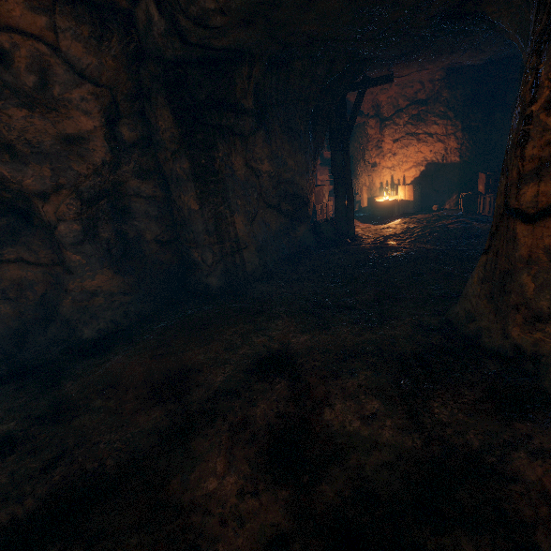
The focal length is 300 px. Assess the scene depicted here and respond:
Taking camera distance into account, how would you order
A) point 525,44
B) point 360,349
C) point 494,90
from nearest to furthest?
point 360,349 → point 525,44 → point 494,90

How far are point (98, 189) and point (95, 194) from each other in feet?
0.40

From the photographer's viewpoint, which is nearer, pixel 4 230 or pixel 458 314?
pixel 458 314

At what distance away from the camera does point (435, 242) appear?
8130 mm

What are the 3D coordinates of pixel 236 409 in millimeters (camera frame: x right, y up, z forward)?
(-425, -1482, 3260)

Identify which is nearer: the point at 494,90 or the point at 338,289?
the point at 338,289

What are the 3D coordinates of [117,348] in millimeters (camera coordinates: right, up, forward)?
(-2550, -1181, 4836)

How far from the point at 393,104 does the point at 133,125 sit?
31.4 feet

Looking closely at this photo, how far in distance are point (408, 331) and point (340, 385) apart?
4.70ft

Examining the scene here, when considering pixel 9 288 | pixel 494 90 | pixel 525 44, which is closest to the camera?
pixel 525 44

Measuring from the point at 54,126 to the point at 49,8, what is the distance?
66.9 inches

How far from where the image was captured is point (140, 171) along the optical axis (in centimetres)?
654

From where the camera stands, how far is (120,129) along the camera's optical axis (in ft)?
19.5

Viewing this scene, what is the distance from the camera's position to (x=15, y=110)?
16.3 ft

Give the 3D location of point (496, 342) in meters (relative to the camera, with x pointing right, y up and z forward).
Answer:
(2.54, -0.78, 3.41)

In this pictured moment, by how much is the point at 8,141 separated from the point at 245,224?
4.30 meters

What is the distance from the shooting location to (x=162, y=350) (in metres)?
4.45

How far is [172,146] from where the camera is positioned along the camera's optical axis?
6009mm

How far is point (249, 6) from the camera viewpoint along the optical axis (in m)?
4.24

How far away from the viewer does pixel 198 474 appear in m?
2.58

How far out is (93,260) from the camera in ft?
19.3

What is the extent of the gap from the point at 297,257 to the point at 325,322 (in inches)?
159

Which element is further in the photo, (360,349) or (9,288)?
(9,288)
